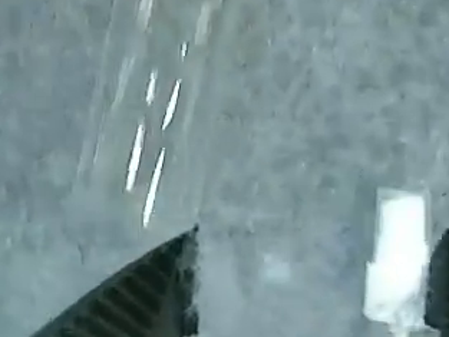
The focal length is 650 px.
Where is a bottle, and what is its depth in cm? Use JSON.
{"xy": [144, 162], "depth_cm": 23.3}
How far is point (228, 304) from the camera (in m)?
0.231
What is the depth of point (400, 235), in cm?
20.0
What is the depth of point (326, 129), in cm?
21.7
